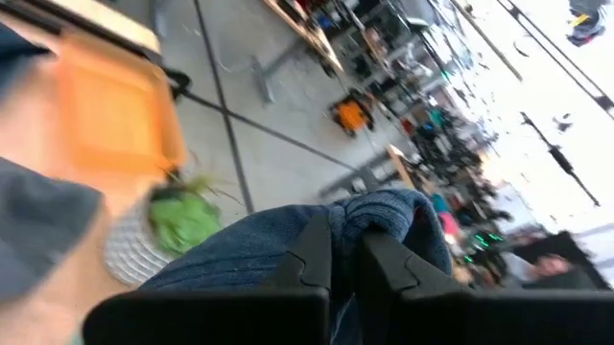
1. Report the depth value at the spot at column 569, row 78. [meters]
The camera is 3.79 m from the spot at column 569, row 78.
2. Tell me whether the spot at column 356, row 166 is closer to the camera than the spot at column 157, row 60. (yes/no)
No
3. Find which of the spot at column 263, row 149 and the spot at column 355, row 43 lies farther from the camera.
The spot at column 355, row 43, by depth.
